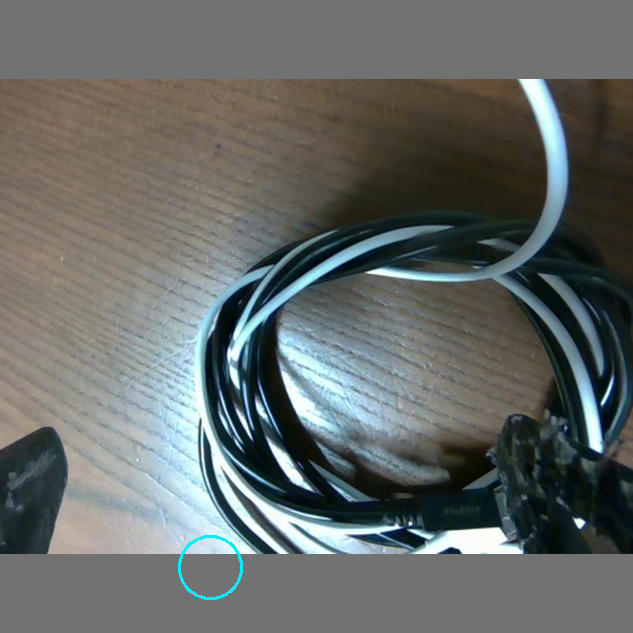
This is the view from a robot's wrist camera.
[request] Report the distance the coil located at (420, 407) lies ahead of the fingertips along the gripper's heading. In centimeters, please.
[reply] 4.1
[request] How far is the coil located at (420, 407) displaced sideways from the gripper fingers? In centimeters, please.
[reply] right 4.8
